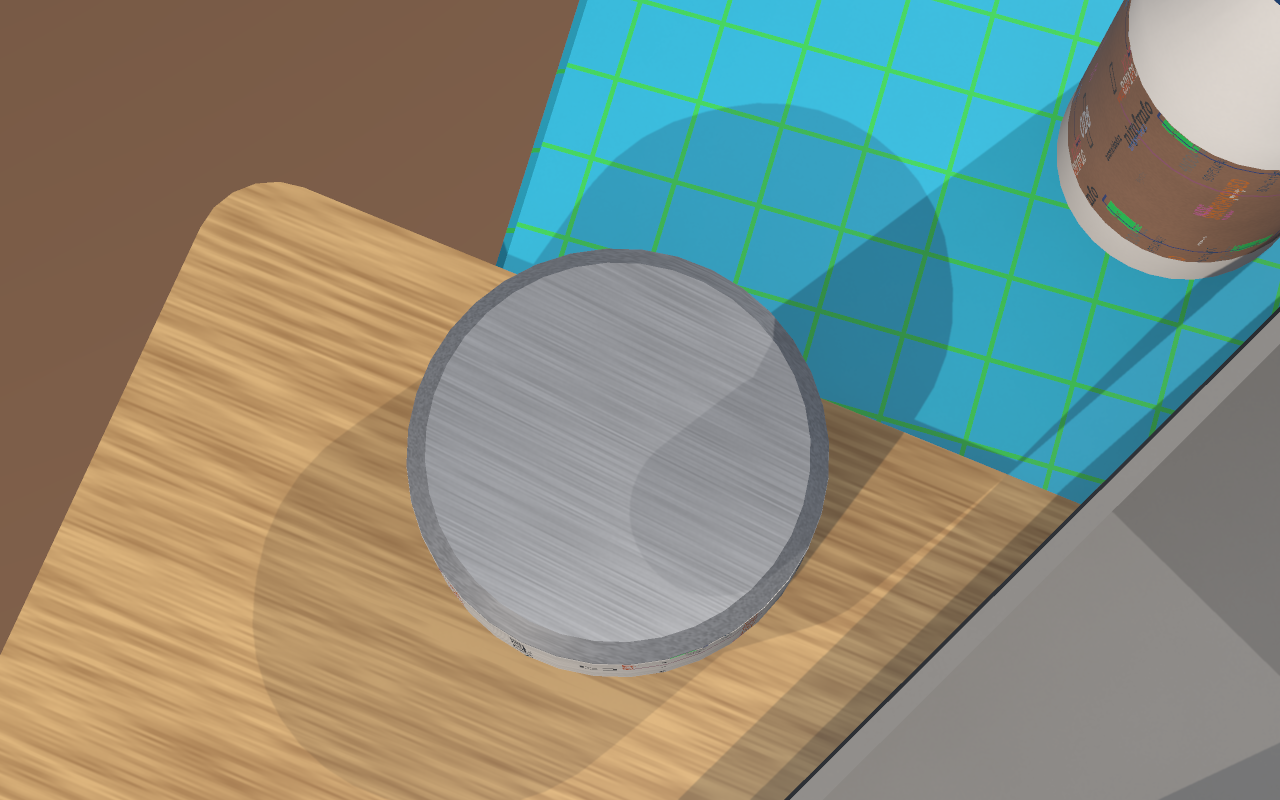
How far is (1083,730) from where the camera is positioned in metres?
0.530

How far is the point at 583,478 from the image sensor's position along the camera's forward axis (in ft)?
1.666

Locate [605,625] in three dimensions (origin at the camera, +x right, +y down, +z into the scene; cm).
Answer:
(-0.7, 4.4, 50.2)

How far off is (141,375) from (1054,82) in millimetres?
210

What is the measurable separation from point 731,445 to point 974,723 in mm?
80

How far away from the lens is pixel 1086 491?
0.546 metres

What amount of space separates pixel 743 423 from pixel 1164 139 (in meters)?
0.099

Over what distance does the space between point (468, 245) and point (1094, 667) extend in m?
0.876

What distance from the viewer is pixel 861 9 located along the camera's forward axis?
0.568 meters

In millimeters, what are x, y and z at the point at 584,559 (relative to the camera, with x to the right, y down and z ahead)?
(-11, 32, 505)

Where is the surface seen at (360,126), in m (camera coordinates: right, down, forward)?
(-0.152, -0.149, 1.390)

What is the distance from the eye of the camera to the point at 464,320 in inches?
20.36

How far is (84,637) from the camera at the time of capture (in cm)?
53.6

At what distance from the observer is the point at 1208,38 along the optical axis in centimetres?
45.3

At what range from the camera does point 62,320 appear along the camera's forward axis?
1368 mm

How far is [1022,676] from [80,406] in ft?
2.986

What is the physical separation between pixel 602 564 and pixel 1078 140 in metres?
0.135

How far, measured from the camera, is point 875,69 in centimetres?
56.5
